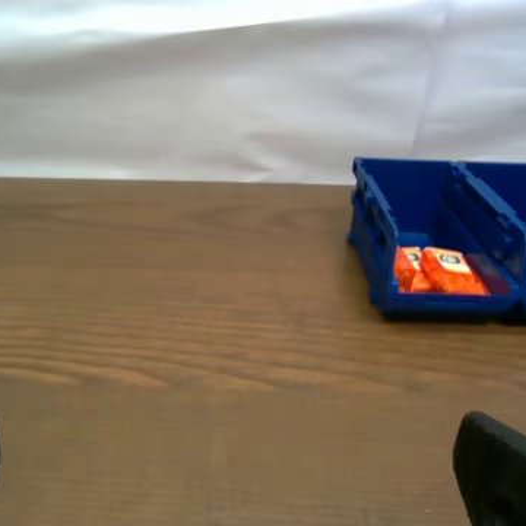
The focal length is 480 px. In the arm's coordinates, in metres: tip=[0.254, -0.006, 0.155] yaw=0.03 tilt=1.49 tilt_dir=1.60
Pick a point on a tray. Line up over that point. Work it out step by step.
Tray: pixel (373, 250)
Going straight down, the gripper lands: below the image
Error right in the image ≈ 0.115 m
Error up in the image ≈ 0.287 m
Image right, in the arm's axes = (cos(yaw), sin(yaw)) = (cos(0.03), sin(0.03)) = (1.000, 0.030)
Image up, in the arm's axes = (-sin(yaw), cos(yaw)) = (-0.030, 1.000)
Move = error right × image right + error up × image up = 0.115 × (1.000, 0.030) + 0.287 × (-0.030, 1.000) = (0.106, 0.290) m
Goal = tip + move = (0.254, -0.006) + (0.106, 0.290) = (0.360, 0.284) m
Length of the move = √(0.106² + 0.290²) = 0.309 m
Lined up to begin with (within 0.02 m)? 0.309 ≥ 0.02, so no
